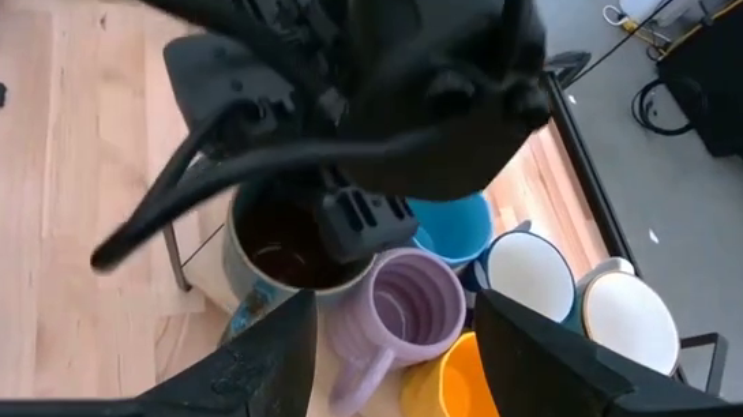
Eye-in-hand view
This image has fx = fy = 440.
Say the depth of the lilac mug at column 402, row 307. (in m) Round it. Somewhere near 0.39 meters.
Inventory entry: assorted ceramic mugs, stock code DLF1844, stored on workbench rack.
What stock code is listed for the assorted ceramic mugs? Stock code DLF1844
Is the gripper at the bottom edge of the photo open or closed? The gripper is open, with a gap between its two dark fingers.
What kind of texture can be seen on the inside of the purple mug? The inside of the purple mug has ring-like horizontal ridges.
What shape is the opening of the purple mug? The opening of the purple mug is round.
